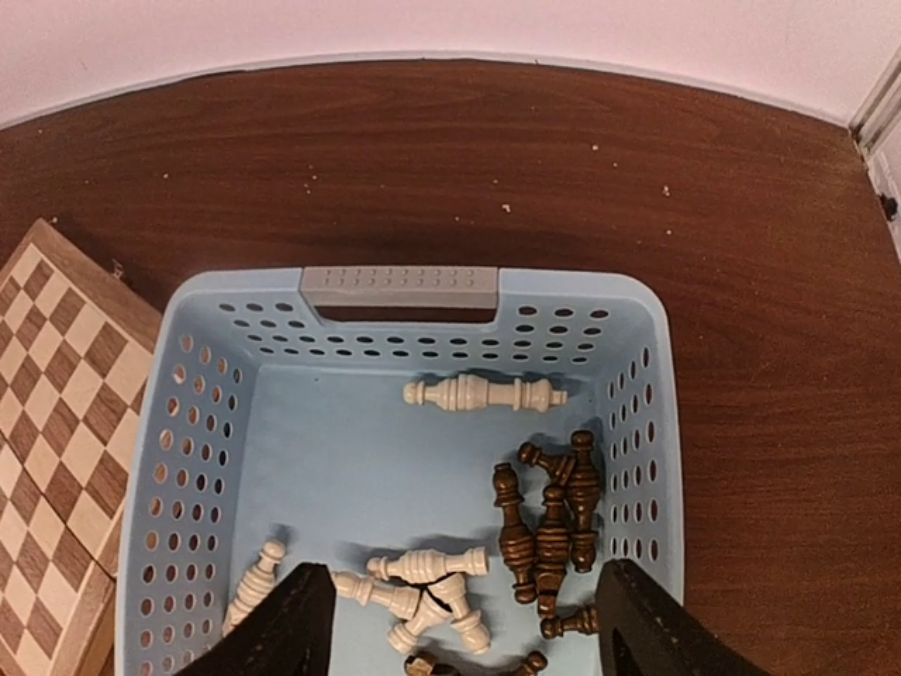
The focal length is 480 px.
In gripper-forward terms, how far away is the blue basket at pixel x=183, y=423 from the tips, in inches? Roughly 3.7 inches.
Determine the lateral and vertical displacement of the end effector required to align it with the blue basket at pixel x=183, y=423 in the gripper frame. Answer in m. Move the gripper 0.125 meters left and 0.025 meters down.
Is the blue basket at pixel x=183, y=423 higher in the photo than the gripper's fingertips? Yes.
